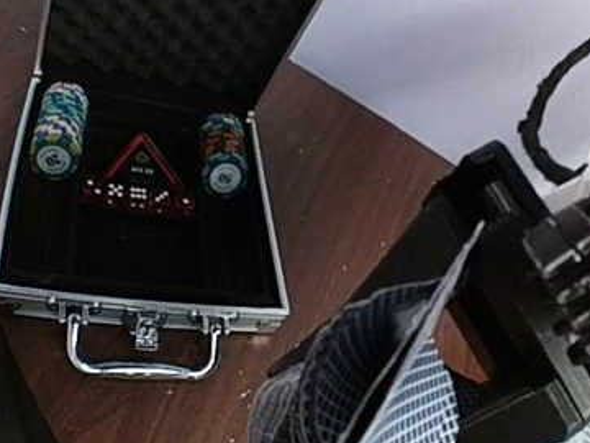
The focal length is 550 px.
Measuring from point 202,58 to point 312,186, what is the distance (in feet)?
0.541

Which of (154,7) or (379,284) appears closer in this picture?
(379,284)

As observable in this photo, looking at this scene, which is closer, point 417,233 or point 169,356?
point 417,233

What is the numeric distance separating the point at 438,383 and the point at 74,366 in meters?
0.267

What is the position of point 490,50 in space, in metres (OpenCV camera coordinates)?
(0.240, -0.213, 0.630)

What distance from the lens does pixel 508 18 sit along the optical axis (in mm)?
600

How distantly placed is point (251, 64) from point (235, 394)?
0.893 ft

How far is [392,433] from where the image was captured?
0.368ft

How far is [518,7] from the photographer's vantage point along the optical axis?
586mm

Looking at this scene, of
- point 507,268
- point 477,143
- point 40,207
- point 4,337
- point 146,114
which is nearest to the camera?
point 507,268

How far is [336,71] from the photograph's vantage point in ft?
2.365

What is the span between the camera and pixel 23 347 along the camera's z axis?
31.9 cm

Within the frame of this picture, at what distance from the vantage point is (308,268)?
18.36 inches

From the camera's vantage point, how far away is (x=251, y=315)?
375 mm

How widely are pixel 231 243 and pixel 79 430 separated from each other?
0.185 m

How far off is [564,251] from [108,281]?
305mm

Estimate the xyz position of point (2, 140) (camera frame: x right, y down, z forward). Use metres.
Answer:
(-0.241, -0.065, 0.408)

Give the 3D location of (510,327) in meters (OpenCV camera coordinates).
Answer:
(0.066, 0.033, 0.158)

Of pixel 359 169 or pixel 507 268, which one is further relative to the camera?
pixel 359 169

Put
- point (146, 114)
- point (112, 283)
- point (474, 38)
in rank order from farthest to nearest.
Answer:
point (474, 38) > point (146, 114) > point (112, 283)

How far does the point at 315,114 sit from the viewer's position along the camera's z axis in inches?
24.28

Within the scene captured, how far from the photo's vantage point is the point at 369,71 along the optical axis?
27.79 inches
